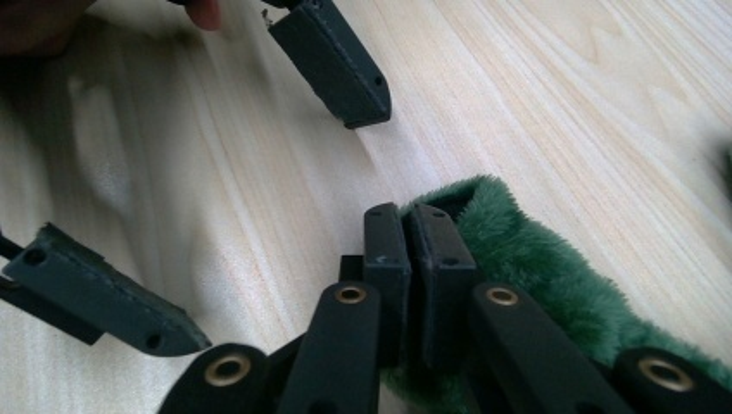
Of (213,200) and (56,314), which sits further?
(213,200)

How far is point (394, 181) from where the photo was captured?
0.415 feet

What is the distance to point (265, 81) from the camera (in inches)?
5.61

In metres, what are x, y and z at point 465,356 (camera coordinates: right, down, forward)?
(0.019, 0.028, 0.070)

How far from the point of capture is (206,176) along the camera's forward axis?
124 millimetres

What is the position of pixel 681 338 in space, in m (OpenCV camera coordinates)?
(0.093, 0.039, 0.109)

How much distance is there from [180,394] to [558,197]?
0.123m

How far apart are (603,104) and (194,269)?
160 millimetres

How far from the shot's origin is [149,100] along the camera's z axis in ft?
0.447

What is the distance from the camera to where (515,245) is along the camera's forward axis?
8.4cm

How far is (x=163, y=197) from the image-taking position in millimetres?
120

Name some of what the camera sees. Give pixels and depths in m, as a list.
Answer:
- cloth (537, 259): 0.082 m

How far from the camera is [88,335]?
7.7cm

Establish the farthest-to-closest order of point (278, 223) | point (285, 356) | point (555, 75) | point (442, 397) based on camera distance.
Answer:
1. point (555, 75)
2. point (278, 223)
3. point (442, 397)
4. point (285, 356)

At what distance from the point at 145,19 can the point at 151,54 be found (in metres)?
0.020

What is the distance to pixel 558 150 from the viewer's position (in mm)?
136

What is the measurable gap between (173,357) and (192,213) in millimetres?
43
